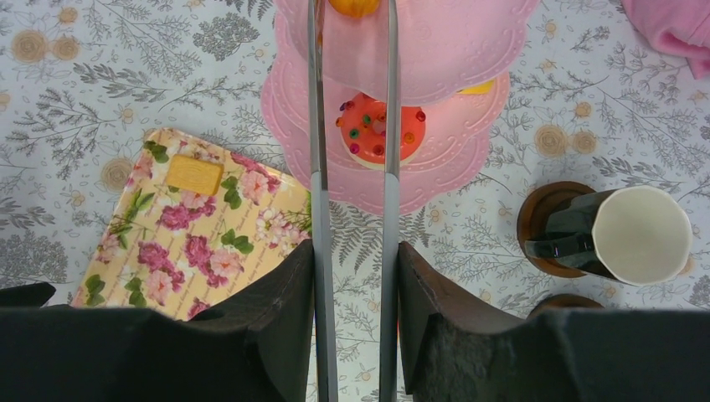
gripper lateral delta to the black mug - Right by 213 millimetres.
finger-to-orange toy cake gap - 151 millimetres.
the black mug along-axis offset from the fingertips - 87 millimetres.
